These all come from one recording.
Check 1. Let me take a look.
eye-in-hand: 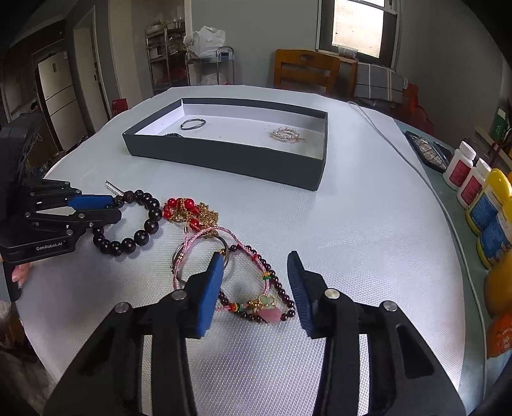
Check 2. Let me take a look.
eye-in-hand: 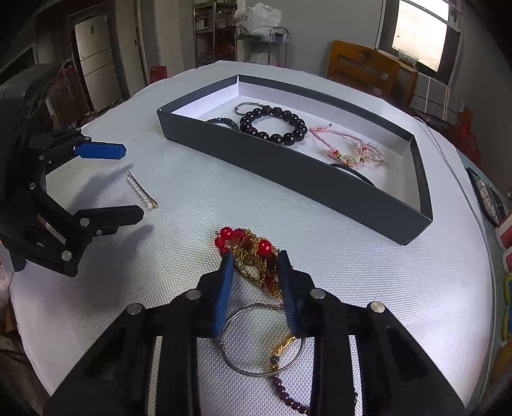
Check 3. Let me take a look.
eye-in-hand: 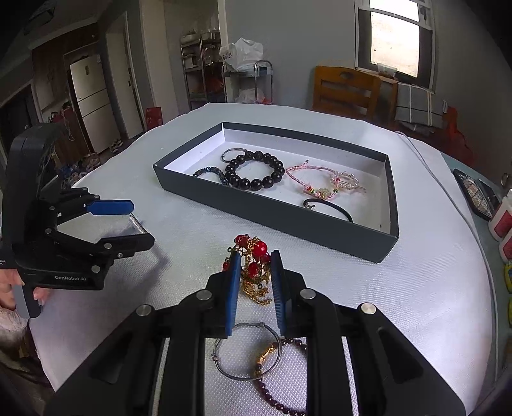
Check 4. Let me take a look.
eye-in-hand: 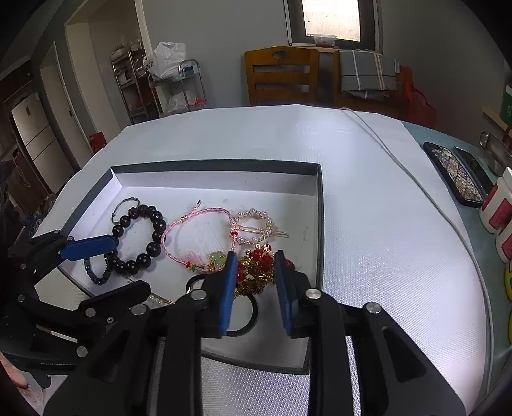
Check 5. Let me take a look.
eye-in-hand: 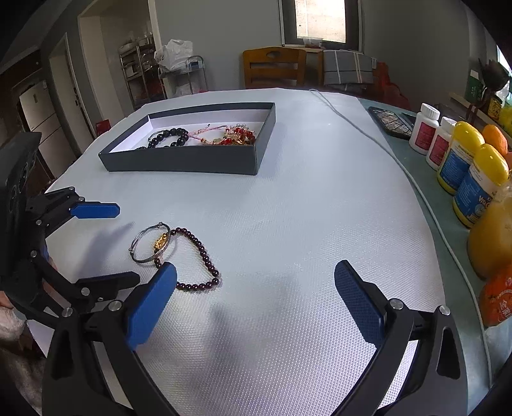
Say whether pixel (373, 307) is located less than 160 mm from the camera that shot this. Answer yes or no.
Yes.
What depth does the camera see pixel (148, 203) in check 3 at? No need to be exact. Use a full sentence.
From the look of it, pixel (148, 203) in check 3 is 246 mm from the camera.
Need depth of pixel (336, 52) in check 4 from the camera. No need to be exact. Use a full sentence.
The range from the camera to pixel (336, 52) in check 4 is 651 mm.
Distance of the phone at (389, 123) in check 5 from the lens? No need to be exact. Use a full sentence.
The camera depth at the phone at (389, 123) in check 5 is 323 mm.
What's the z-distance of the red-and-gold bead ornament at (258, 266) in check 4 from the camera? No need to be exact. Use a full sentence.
Along the camera's viewing axis, the red-and-gold bead ornament at (258, 266) in check 4 is 137 mm out.
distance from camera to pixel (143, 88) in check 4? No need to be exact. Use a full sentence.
Pixel (143, 88) in check 4 is at a depth of 1688 mm.
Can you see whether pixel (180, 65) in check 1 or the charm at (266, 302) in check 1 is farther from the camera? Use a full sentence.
Seen from the camera, of pixel (180, 65) in check 1 and the charm at (266, 302) in check 1 the further one is pixel (180, 65) in check 1.
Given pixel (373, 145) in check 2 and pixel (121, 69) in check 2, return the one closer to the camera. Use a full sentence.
Weighing pixel (373, 145) in check 2 against pixel (121, 69) in check 2 for camera distance, the nearer is pixel (373, 145) in check 2.
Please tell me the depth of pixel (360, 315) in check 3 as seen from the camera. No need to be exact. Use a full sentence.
Pixel (360, 315) in check 3 appears at a camera distance of 63 mm.
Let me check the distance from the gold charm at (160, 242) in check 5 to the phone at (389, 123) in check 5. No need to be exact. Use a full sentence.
Taking depth into account, the gold charm at (160, 242) in check 5 and the phone at (389, 123) in check 5 are 467 mm apart.
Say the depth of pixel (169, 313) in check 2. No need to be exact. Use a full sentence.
The distance between the lens and pixel (169, 313) in check 2 is 64 mm.
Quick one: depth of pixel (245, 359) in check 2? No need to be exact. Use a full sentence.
Seen from the camera, pixel (245, 359) in check 2 lies at a depth of 91 mm.
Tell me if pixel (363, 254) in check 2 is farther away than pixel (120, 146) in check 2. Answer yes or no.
No.
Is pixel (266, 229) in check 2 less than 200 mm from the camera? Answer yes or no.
Yes.
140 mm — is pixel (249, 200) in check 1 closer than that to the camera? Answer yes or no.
No.
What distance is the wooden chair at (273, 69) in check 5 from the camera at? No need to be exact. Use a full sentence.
Looking through the camera, the wooden chair at (273, 69) in check 5 is about 993 mm away.
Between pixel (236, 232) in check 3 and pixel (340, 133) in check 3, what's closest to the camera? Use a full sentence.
Depth-wise, of pixel (236, 232) in check 3 and pixel (340, 133) in check 3, the nearer is pixel (236, 232) in check 3.
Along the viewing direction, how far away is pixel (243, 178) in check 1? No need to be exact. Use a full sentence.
The depth of pixel (243, 178) in check 1 is 226 mm.
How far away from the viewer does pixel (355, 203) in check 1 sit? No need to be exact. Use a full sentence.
The estimated depth of pixel (355, 203) in check 1 from the camera is 201 mm.
